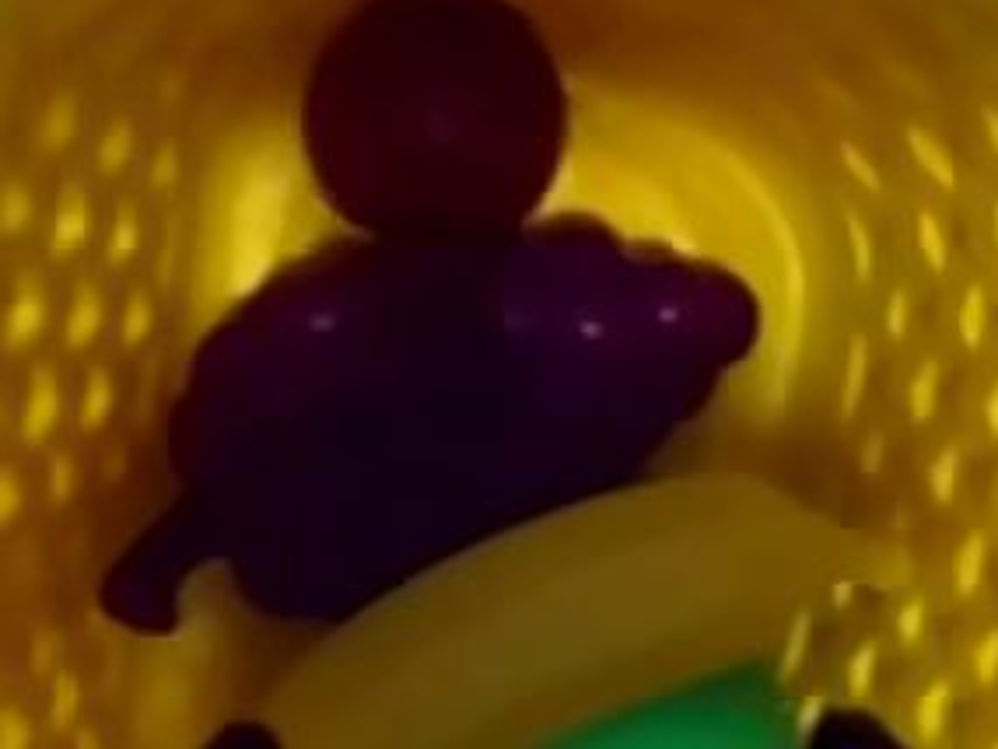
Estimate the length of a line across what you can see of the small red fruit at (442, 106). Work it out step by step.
Actual span ≈ 4.5 cm
Opposite edges: (302, 106), (565, 106)
Apparent span = 565 − 302 = 263 px
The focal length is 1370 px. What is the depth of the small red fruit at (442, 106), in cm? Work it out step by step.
Depth = focal length × actual span ÷ apparent span = 1370 × 4.5 ÷ 263 = 23.4 cm
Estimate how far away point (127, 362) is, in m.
0.21
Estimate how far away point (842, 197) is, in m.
0.26
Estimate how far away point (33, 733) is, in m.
0.20
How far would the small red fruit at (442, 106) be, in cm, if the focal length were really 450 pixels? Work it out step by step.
Depth = focal length × actual span ÷ apparent span = 450 × 4.5 ÷ 263 = 7.7 cm
